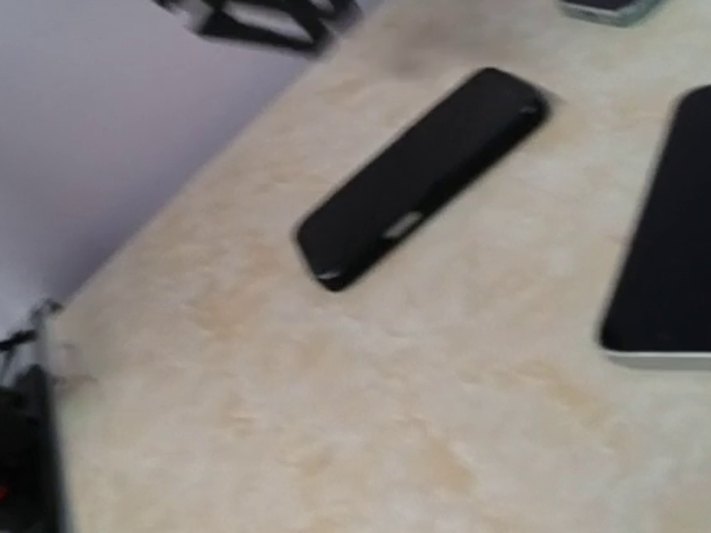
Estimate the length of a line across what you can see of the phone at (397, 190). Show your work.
Real span ≈ 15.1 cm
Opposite edges: (308, 265), (526, 83)
Span in the image = √((526 - 308)² + (265 - 83)²) = 284 px
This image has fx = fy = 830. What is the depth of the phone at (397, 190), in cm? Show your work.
Distance = focal length × real span / span in the image = 830 × 15.1 / 284 = 44.1 cm
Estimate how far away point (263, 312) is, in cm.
47.1
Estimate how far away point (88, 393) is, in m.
0.55
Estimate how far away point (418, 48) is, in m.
0.56
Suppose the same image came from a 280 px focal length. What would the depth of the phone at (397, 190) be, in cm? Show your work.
Distance = focal length × real span / span in the image = 280 × 15.1 / 284 = 14.9 cm
